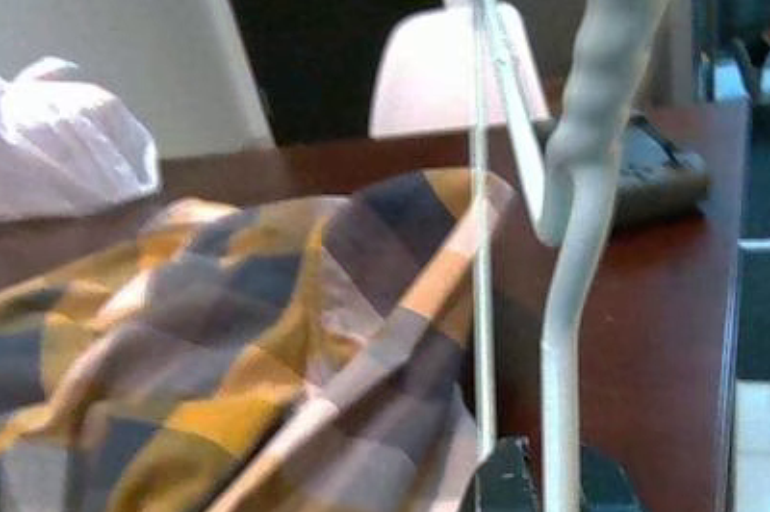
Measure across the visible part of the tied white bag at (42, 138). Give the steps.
Physical size ≈ 16.9 cm
Edges: (33, 214), (53, 58)
Size in the image = √((53 - 33)² + (214 - 58)²) = 157 px
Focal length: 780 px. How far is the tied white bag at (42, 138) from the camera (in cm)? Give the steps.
Distance from the camera = focal length × physical size / size in the image = 780 × 16.9 / 157 = 84.0 cm
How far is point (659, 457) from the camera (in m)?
0.32
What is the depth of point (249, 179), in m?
0.84
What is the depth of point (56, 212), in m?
0.85
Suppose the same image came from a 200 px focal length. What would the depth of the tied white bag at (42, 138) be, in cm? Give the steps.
Distance from the camera = focal length × physical size / size in the image = 200 × 16.9 / 157 = 21.5 cm
